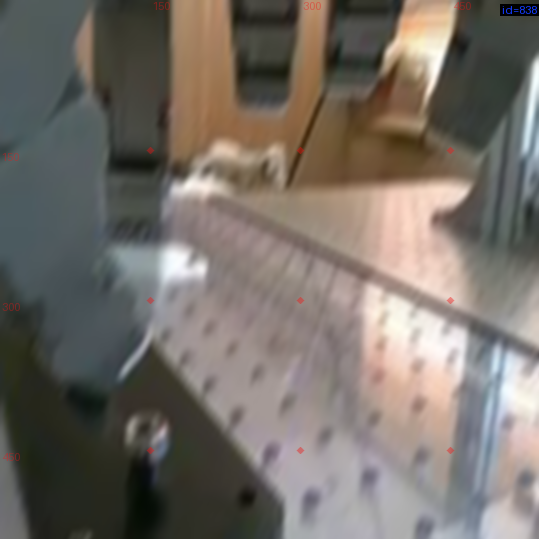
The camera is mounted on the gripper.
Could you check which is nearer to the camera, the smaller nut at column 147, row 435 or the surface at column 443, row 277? the smaller nut at column 147, row 435
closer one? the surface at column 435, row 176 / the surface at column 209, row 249 the surface at column 209, row 249
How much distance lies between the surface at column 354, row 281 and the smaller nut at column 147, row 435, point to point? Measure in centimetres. around 23.6cm
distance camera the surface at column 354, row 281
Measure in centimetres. around 37.1cm
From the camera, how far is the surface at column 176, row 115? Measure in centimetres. around 283.1cm
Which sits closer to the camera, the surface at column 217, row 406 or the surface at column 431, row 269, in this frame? the surface at column 217, row 406
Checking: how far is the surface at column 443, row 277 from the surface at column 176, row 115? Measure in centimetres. around 257.7cm
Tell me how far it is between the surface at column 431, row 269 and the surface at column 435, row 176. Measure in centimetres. around 269.3cm
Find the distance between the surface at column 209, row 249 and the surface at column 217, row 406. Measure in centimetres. around 20.6cm
